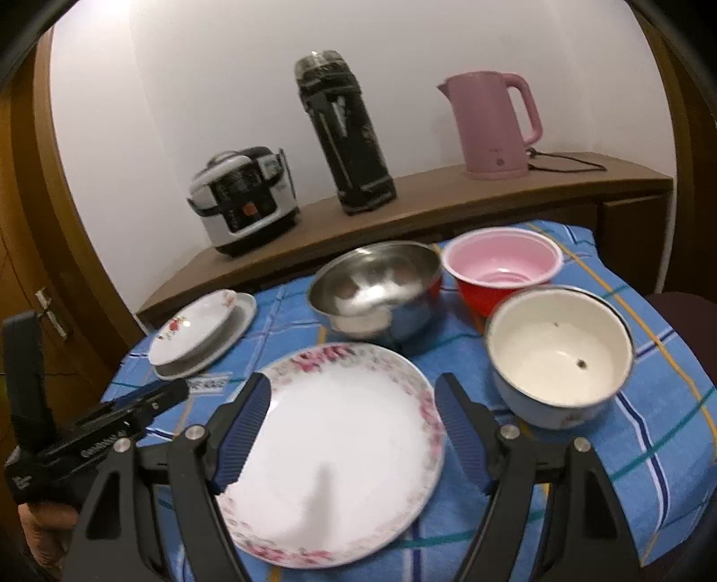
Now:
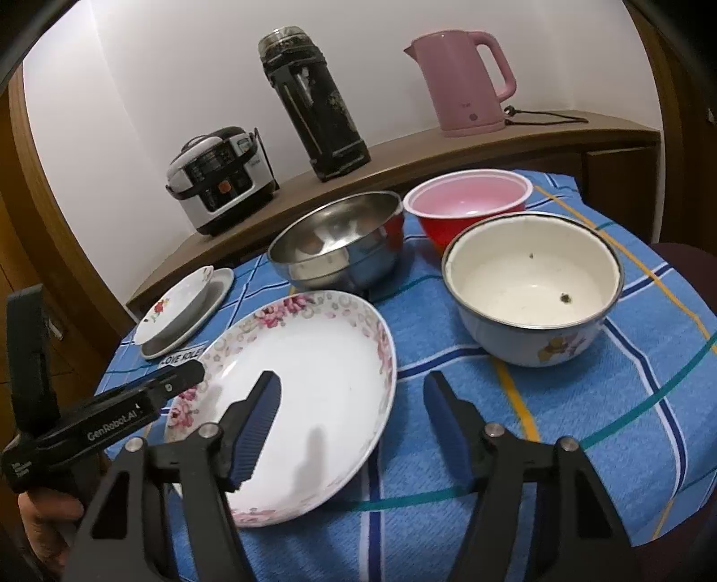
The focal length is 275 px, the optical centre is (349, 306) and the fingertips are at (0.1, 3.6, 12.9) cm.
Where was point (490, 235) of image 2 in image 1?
[525, 306]
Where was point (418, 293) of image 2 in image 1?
[452, 352]
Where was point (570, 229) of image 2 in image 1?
[595, 306]
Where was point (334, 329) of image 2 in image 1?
[375, 382]
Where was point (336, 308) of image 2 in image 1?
[377, 362]
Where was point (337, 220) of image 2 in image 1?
[374, 267]
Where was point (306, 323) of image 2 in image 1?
[345, 372]
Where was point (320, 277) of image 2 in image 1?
[363, 332]
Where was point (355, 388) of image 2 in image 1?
[397, 442]
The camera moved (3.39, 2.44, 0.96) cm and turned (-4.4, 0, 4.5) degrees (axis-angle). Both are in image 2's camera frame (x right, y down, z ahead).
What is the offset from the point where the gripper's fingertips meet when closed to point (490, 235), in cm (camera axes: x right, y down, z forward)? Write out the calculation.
Match in image 1: (525, 306)
Lens distortion: too large to triangulate
Depth by eye ≈ 16.1 cm
Right of the camera ≈ 9.4 cm
Down from the camera ≈ -4.7 cm
From the fingertips = (right, down, depth) - fingertips = (9.4, -4.7, 16.1) - (0.1, 3.6, 12.9) = (9.3, -8.3, 3.2) cm
Between the fingers? no
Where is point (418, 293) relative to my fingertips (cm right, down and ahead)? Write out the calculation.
Match in image 1: (452, 352)
Lens distortion: too large to triangulate
Depth by eye ≈ 20.5 cm
Right of the camera = (x - centre x) · depth / focal length = (418 - 349) · 20.5 / 275 = 5.1 cm
Down from the camera = (y - centre y) · depth / focal length = (293 - 306) · 20.5 / 275 = -1.0 cm
From the fingertips = (right, down, depth) - fingertips = (5.1, -1.0, 20.5) - (0.1, 3.6, 12.9) = (5.0, -4.6, 7.6) cm
Between the fingers? no
